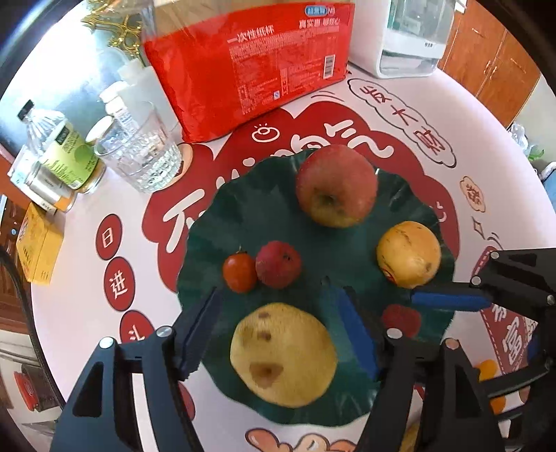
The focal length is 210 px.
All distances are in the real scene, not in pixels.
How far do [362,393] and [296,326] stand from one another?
96 mm

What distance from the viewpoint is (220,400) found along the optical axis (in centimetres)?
14.5

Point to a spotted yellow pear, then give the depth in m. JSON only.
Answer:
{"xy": [283, 355], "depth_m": 0.104}

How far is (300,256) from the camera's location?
0.16m

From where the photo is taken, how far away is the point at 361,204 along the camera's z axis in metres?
0.15

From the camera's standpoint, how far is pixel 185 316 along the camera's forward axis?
86 millimetres

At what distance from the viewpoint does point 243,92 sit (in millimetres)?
196

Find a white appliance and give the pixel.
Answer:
(407, 35)

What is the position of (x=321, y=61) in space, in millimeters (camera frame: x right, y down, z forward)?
(61, -237, 214)

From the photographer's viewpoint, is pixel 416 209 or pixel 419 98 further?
pixel 419 98

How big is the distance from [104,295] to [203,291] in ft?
0.49

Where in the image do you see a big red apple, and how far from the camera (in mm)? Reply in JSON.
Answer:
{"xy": [335, 188], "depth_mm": 143}

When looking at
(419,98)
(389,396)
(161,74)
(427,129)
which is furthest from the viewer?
(419,98)

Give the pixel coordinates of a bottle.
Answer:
(62, 146)

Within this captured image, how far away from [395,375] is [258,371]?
0.08 meters

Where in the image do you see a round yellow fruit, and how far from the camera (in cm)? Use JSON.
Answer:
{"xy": [408, 256], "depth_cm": 12.8}

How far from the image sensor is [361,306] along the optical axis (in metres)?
0.09

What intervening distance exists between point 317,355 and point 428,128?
0.34m

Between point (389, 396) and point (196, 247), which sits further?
point (196, 247)

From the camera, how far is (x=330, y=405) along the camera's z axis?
124mm

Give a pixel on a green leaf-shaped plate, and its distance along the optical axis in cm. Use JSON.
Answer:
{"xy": [330, 250], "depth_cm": 17.7}

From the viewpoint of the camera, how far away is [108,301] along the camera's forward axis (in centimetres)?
18.1

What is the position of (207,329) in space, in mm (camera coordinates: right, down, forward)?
(-32, 44, 90)
